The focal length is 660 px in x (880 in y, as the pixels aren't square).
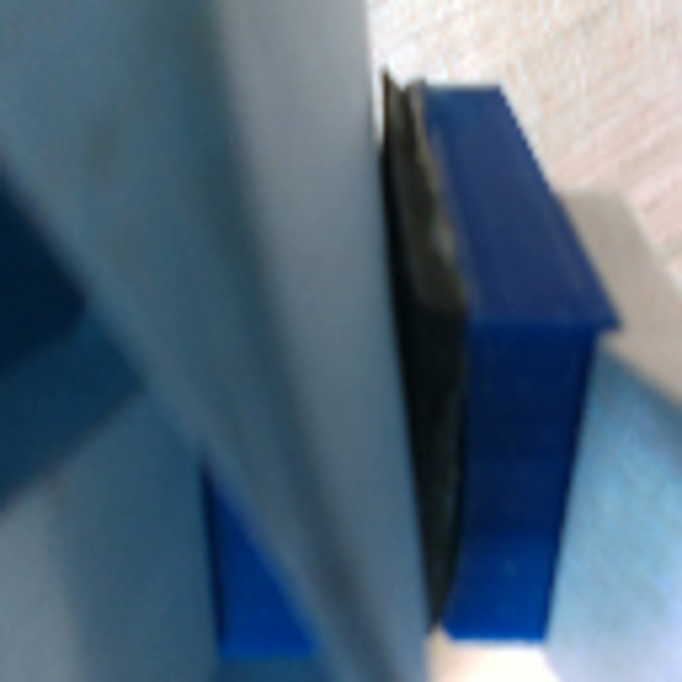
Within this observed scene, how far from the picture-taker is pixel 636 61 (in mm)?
163

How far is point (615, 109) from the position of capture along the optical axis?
0.545 feet

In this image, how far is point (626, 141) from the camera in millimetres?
167

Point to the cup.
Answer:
(519, 348)

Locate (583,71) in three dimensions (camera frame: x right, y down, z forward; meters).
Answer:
(0.060, -0.050, 0.166)

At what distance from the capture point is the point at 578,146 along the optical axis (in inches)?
6.68

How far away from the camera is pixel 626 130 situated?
0.547ft

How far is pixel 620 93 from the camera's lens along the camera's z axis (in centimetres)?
16.5

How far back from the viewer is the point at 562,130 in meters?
0.170

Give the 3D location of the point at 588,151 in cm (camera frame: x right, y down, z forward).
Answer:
(6.3, -3.6, 17.0)

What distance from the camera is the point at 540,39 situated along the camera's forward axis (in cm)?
16.6
